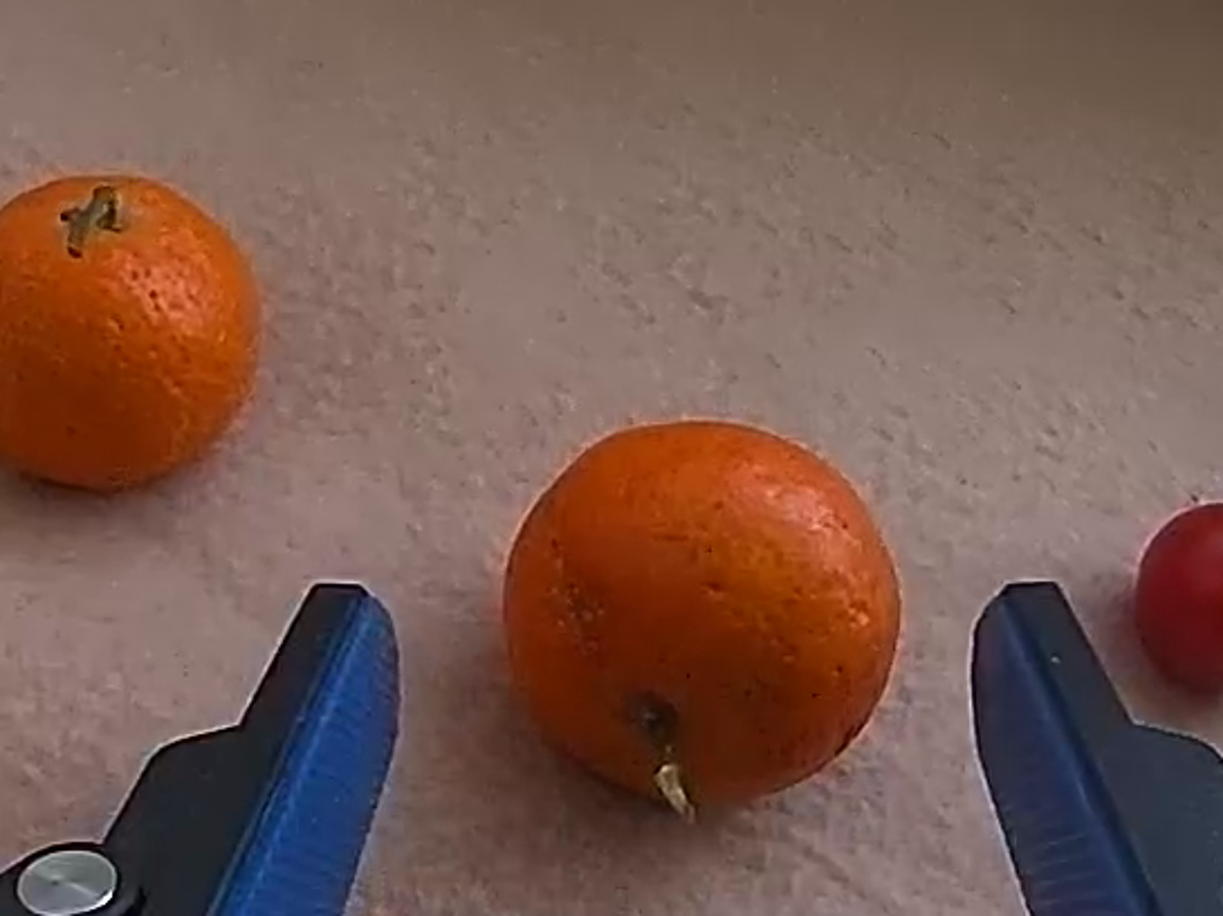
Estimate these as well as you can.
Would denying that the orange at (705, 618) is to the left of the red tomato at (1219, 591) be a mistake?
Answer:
yes
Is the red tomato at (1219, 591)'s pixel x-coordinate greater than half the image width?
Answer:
yes
